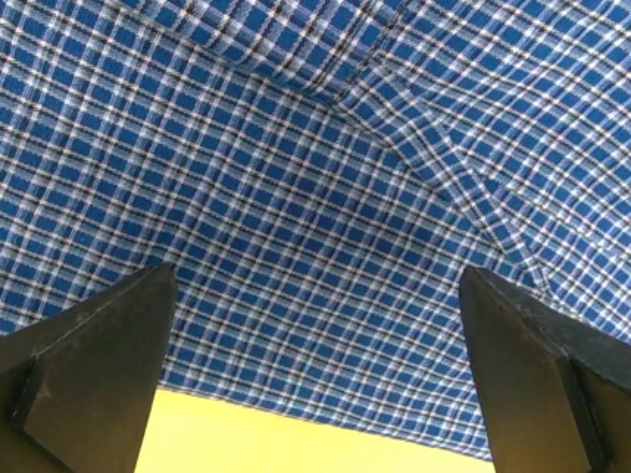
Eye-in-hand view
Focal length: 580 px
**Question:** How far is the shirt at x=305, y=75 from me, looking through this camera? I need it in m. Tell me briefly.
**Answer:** 0.142 m from the camera.

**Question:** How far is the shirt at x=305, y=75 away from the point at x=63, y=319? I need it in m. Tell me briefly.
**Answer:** About 0.078 m, straight-line.

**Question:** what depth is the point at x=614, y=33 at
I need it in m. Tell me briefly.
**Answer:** Roughly 0.142 m.

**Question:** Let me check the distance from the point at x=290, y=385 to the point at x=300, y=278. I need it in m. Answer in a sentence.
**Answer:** It comes to 0.034 m.

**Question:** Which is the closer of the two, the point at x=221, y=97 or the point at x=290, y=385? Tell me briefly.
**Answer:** Should be the point at x=221, y=97.

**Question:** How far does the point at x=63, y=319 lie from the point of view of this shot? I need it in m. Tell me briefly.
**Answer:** About 0.108 m.

